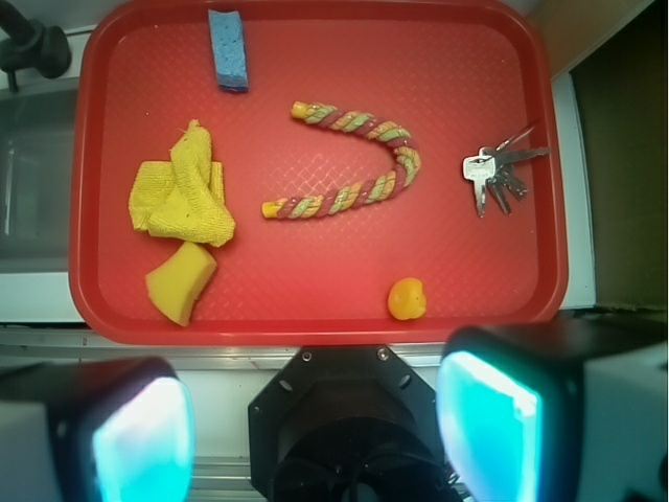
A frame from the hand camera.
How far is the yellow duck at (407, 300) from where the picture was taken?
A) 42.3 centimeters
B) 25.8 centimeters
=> B) 25.8 centimeters
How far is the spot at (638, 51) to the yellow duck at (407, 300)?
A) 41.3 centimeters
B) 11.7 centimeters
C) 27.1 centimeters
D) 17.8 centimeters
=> C) 27.1 centimeters
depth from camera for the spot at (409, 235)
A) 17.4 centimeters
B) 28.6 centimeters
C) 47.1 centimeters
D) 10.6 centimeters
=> B) 28.6 centimeters
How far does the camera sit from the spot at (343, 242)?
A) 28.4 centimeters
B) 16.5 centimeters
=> A) 28.4 centimeters
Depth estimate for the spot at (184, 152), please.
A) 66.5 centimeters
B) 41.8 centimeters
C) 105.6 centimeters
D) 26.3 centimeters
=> D) 26.3 centimeters
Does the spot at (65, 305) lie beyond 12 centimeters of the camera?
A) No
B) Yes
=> B) Yes
